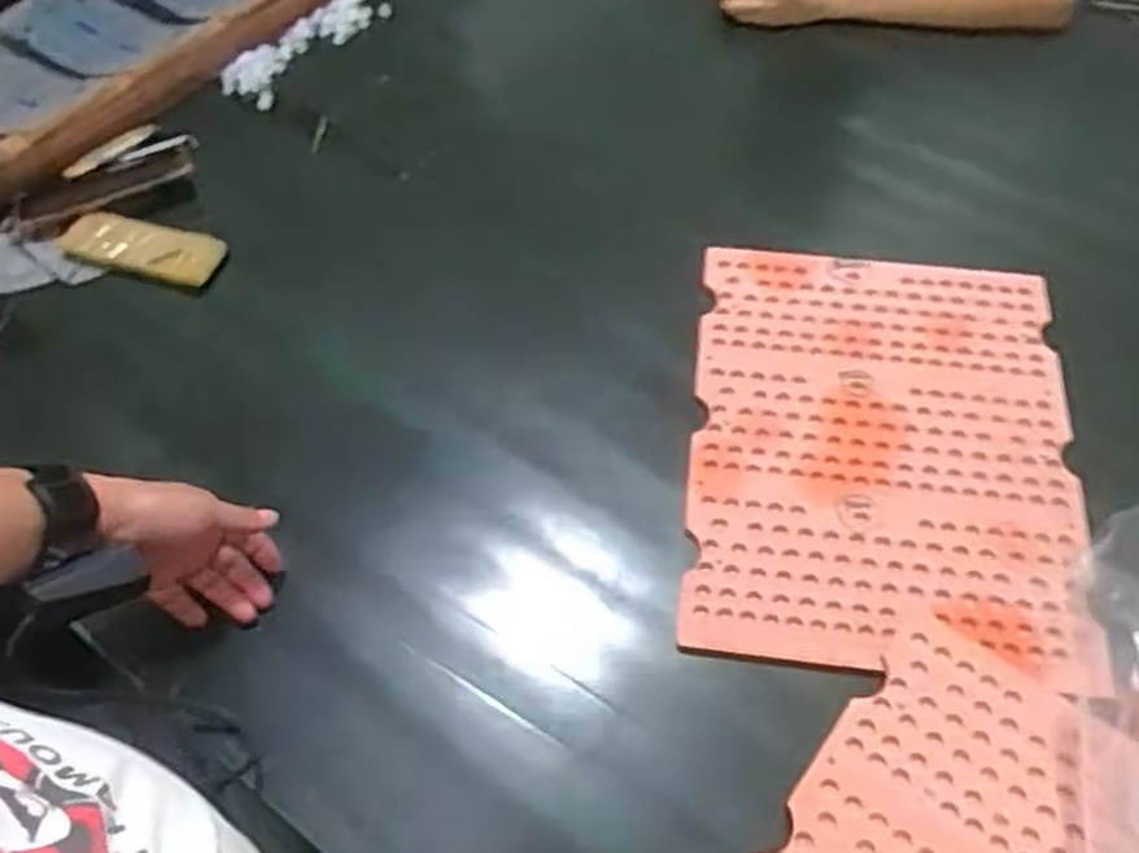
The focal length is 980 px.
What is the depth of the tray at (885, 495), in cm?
76.3
